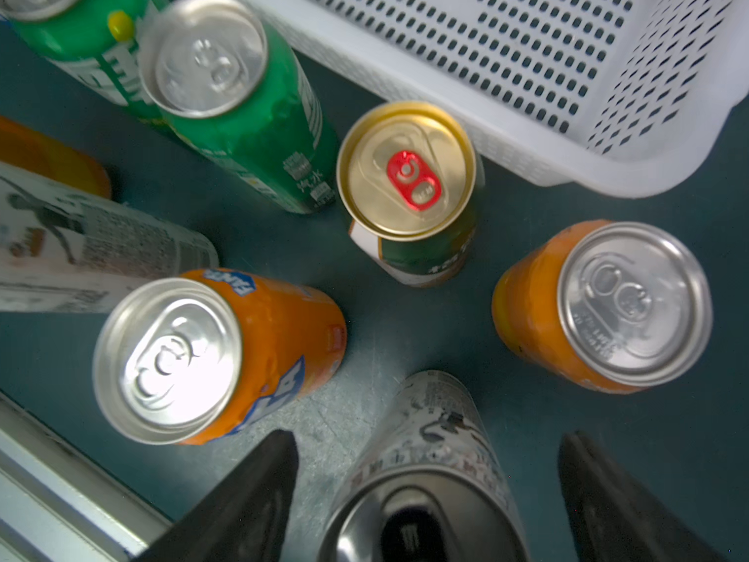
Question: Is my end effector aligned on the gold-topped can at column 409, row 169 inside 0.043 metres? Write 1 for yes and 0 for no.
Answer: 0

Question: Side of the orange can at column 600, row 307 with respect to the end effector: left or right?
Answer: Right.

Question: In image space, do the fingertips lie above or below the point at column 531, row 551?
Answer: Above.

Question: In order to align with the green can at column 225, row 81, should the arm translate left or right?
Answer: Left.

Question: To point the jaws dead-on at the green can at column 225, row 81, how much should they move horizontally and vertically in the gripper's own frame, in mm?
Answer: 81 millimetres to the left, then 89 millimetres up.

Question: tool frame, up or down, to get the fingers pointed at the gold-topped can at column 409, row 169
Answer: Up.

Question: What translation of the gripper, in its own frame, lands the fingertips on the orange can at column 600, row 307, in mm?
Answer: 62 millimetres to the right, then 23 millimetres up, then 36 millimetres forward.

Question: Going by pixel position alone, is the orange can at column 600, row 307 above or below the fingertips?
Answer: Above.

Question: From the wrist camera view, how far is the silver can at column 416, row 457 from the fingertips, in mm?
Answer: 14 millimetres.

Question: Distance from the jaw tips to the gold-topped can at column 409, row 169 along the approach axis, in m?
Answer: 0.066 metres.

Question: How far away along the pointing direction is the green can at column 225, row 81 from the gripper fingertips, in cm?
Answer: 9.0 centimetres.

